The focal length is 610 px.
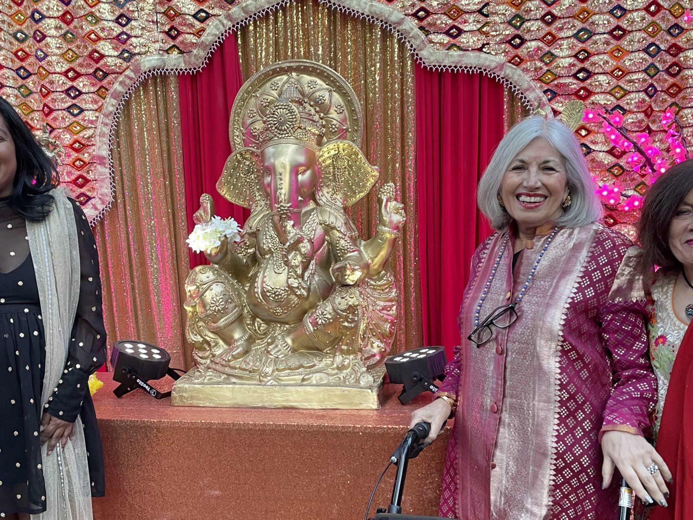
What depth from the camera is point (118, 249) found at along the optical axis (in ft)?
12.7

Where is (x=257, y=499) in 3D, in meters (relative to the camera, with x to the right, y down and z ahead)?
(-0.33, 0.88, 2.21)

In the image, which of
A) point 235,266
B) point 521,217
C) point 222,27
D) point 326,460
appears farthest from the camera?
point 222,27

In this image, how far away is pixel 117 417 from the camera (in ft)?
7.21

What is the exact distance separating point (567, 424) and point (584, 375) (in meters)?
0.12

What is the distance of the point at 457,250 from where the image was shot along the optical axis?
3.66 m

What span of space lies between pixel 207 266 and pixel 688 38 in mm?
2714

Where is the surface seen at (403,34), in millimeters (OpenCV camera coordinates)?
(305, -1242, 3403)

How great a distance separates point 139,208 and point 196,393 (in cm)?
186

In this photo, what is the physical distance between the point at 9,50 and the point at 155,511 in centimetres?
287

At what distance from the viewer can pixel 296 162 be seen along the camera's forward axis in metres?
2.38

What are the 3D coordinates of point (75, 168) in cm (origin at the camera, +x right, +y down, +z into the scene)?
(-169, -57, 365)

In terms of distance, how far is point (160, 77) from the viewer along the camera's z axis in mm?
3663

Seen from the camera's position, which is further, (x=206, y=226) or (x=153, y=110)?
(x=153, y=110)

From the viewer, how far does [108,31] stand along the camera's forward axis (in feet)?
11.6

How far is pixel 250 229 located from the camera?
254cm

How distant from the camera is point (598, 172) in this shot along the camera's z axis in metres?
3.45

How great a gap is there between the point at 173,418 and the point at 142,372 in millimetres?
344

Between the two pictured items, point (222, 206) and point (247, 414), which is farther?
point (222, 206)

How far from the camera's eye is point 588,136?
3437mm

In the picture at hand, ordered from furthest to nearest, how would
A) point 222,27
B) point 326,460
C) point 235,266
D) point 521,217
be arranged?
1. point 222,27
2. point 235,266
3. point 326,460
4. point 521,217

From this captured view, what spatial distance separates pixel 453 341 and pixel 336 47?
1.88 meters

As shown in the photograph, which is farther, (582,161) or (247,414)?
(247,414)
